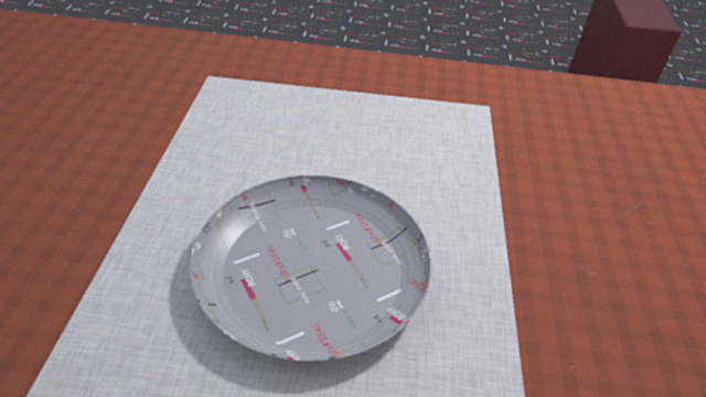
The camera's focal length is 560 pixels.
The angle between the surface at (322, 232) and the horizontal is 0 deg.
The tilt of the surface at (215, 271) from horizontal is 29 deg.
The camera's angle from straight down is 47 deg.
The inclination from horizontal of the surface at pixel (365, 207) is 32 deg.
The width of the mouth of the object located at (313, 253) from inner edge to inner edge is 18.3 centimetres.
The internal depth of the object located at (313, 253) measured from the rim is 1.8 centimetres.
